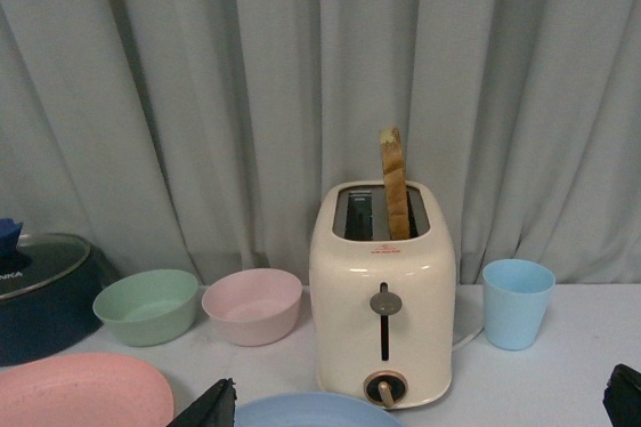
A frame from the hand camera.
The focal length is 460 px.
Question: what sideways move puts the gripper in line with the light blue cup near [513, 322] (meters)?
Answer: Right by 0.149 m.

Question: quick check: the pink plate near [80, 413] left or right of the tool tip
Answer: Left.

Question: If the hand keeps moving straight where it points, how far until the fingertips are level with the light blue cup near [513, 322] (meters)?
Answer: 0.322 m.

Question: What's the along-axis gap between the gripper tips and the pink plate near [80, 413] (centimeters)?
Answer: 23.4 cm.

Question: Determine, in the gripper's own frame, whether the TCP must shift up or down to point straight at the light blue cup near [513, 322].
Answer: Down.

